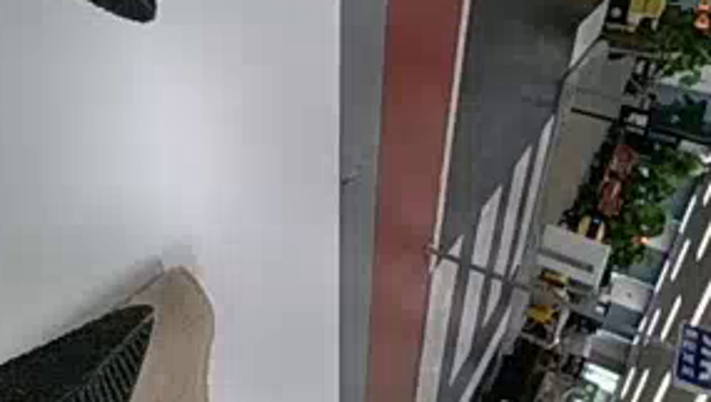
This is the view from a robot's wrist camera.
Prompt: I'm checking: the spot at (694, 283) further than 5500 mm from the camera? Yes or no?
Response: yes

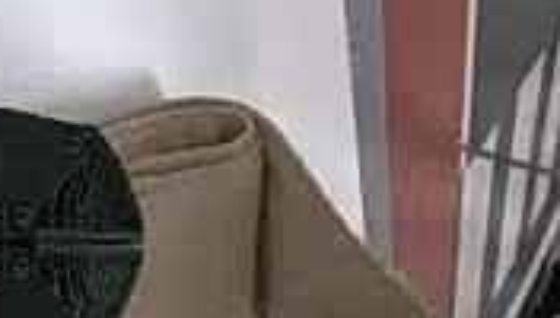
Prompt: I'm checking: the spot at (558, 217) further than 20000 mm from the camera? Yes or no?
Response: no

